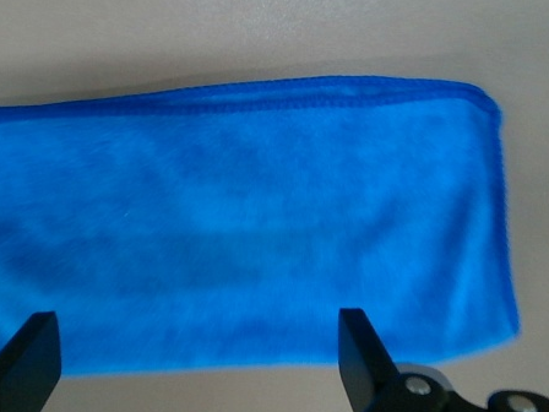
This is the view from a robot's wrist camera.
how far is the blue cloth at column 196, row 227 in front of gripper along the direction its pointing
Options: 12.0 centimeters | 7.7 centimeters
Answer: 7.7 centimeters
